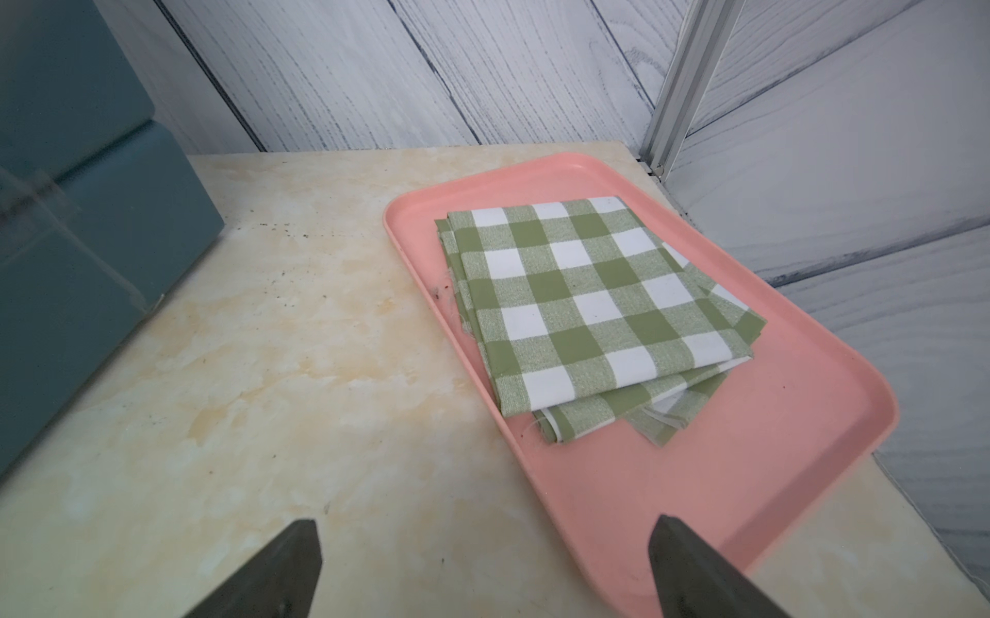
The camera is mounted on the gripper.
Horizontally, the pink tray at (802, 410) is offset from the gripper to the right.
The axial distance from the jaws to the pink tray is 3.5 inches.
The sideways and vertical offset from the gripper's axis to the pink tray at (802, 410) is 6.7 inches to the right and 1.4 inches down.
